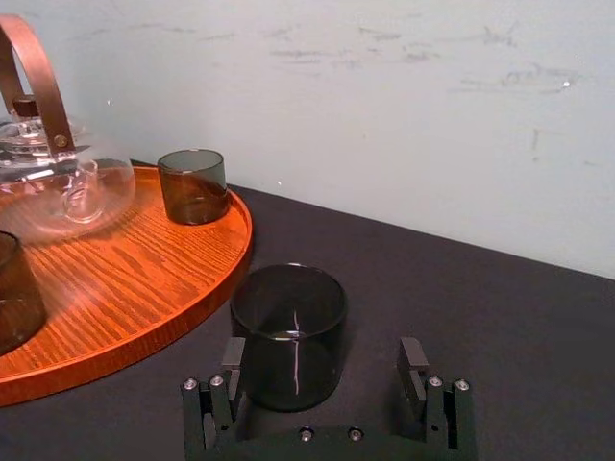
nearest pick (the surface at <180, 278>, the surface at <184, 49>): the surface at <180, 278>
Distance (the surface at <547, 368>, the surface at <311, 33>): 34.7 centimeters
the surface at <235, 36> distance from lens: 40.9 centimeters
the surface at <311, 33> distance to camera: 37.1 centimeters
the surface at <235, 36> ↔ the surface at <67, 333> distance: 33.4 centimeters
